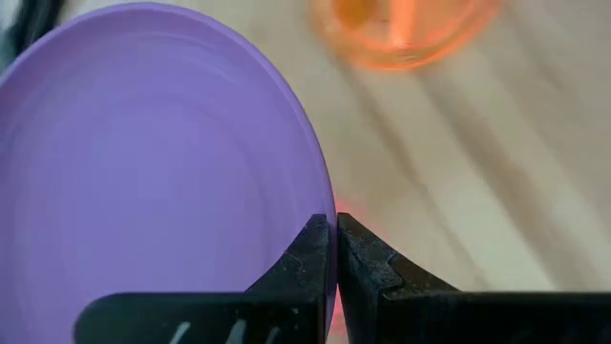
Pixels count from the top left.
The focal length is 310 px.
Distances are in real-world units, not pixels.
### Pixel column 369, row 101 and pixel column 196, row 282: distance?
approx 7.9 inches

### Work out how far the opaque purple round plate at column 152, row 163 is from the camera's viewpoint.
Around 5.7 inches.

